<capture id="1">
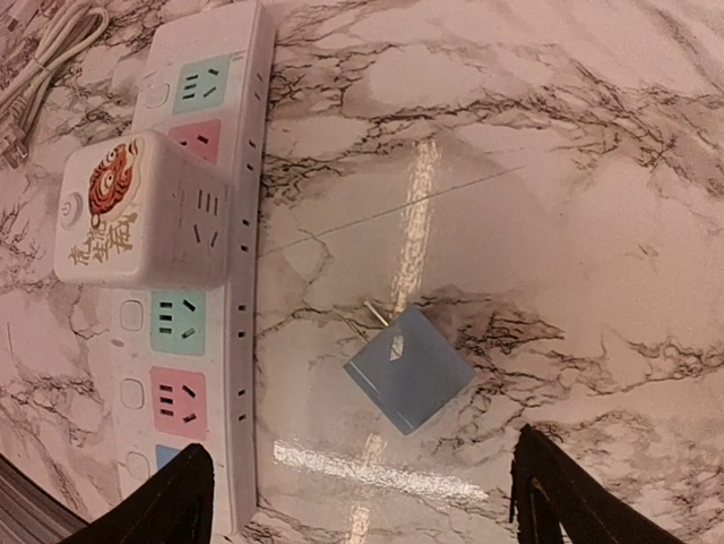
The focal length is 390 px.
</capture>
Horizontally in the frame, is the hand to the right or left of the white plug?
Right.
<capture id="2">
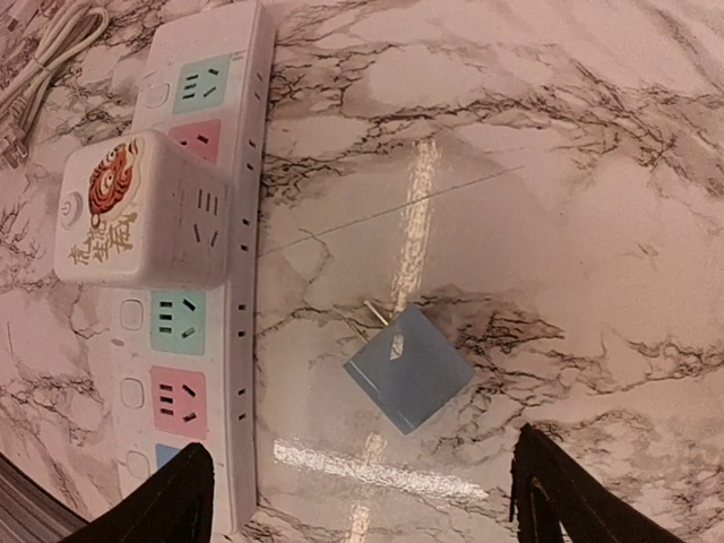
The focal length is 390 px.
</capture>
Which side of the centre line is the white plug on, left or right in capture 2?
Left.
